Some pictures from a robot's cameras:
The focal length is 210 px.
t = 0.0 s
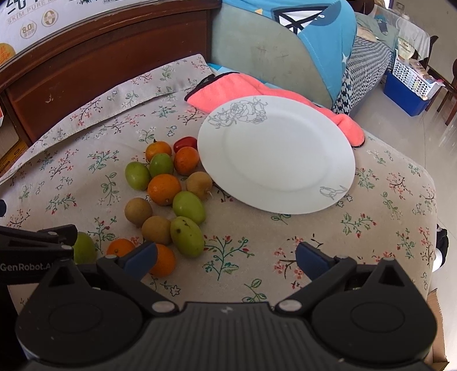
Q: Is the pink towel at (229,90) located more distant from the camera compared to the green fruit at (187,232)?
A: Yes.
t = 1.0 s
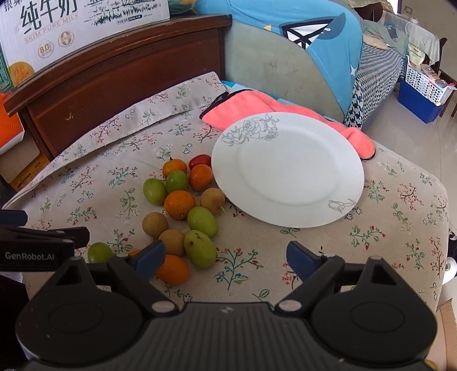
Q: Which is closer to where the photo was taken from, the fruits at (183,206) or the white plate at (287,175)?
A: Should be the fruits.
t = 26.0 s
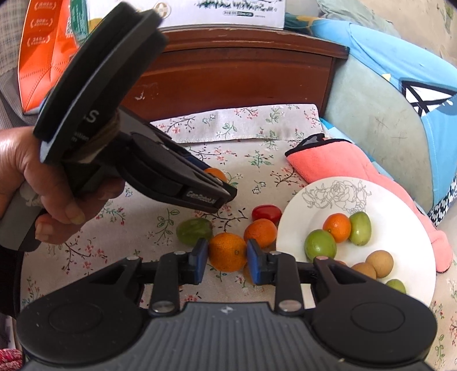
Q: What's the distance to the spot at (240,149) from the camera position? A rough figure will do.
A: Depth: 13 inches.
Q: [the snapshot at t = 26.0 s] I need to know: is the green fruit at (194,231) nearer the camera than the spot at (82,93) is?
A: No.
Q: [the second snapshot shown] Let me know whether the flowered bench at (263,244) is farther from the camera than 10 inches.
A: No.
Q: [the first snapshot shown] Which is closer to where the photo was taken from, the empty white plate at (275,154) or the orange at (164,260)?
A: Pretty sure it's the orange.
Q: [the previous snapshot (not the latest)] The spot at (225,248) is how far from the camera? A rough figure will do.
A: Around 8 inches.
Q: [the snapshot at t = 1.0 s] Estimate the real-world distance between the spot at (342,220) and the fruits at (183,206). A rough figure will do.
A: Around 7 inches, point to point.
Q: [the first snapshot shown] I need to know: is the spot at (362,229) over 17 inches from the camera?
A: No.
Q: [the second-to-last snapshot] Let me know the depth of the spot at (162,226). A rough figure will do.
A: That's 8 inches.
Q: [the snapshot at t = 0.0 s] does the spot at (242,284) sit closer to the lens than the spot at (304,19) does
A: Yes.
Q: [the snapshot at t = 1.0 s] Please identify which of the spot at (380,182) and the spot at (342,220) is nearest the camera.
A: The spot at (342,220), I think.
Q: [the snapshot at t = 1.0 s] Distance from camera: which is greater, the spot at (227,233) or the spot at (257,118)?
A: It's the spot at (257,118).
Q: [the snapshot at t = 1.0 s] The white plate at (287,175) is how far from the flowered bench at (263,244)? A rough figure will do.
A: It comes to 4 inches.
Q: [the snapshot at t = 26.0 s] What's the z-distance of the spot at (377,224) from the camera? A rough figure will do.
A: Approximately 8 inches.
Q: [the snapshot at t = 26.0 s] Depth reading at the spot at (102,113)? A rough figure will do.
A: About 3 inches from the camera.
